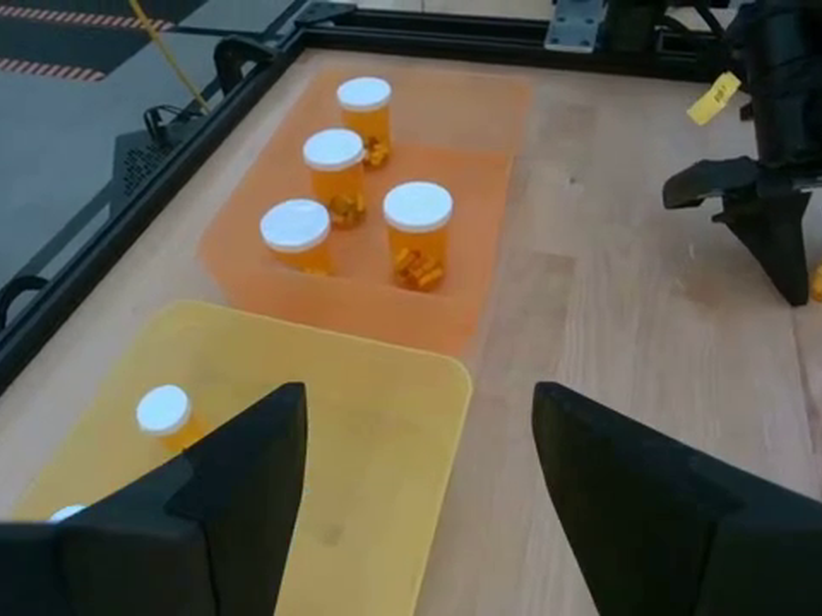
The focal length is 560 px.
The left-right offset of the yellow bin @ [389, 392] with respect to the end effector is 0.1 cm left.
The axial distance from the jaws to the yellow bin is 19.6 cm.
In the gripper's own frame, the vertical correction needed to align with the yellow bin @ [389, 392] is 10.1 cm down.
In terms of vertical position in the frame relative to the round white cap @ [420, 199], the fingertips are further down.
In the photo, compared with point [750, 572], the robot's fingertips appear higher.
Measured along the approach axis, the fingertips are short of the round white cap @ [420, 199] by 27.1 cm.
